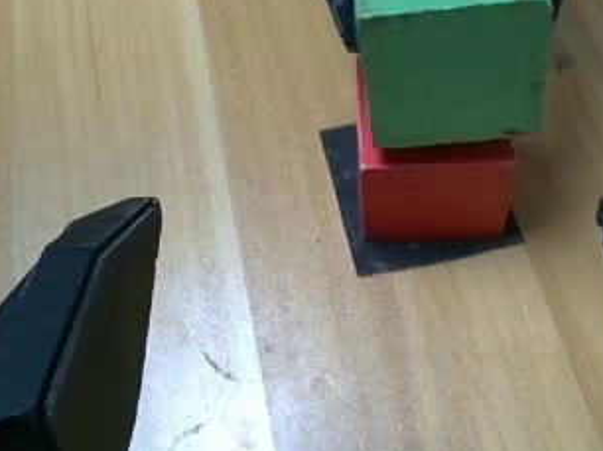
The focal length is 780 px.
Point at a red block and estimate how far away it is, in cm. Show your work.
Pixel: (430, 193)
Edges: (359, 150), (513, 150)
Size in the image = 513 − 359 = 154 px
Actual size ≈ 3.8 cm
Distance from the camera = focal length × actual size / size in the image = 780 × 3.8 / 154 = 19.2 cm
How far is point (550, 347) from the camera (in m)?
0.202
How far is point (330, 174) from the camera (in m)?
0.239
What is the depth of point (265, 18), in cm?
27.6
